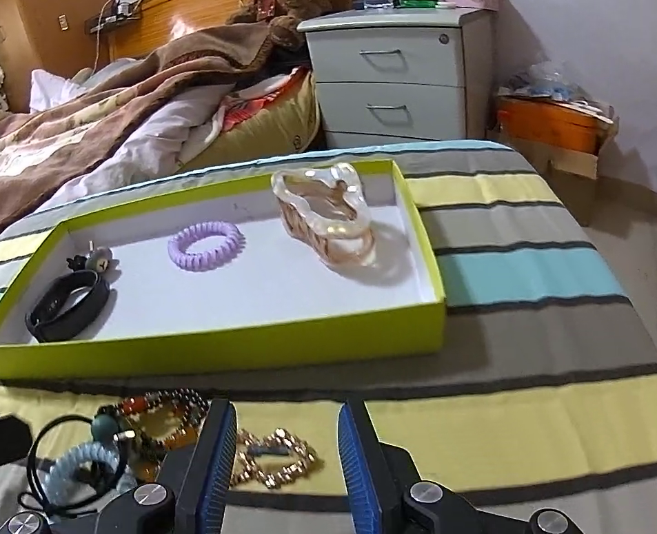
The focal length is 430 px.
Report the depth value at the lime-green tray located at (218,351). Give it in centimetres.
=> 18.8 centimetres.
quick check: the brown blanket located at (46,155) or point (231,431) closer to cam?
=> Point (231,431).
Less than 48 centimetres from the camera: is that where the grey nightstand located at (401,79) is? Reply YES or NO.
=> NO.
